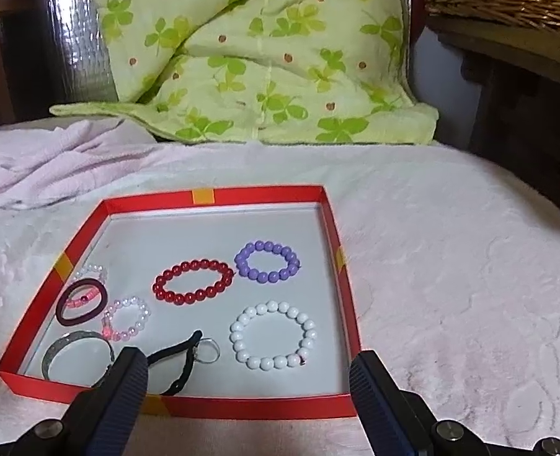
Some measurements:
camera depth of the white floor at pixel (288, 224): 41.4 centimeters
dist the point at (278, 10) to the white floor at pixel (288, 224): 64.6 centimeters
further back: the point at (166, 87) or the point at (82, 240): the point at (166, 87)
shallower of the point at (257, 223) and the point at (489, 437): the point at (489, 437)
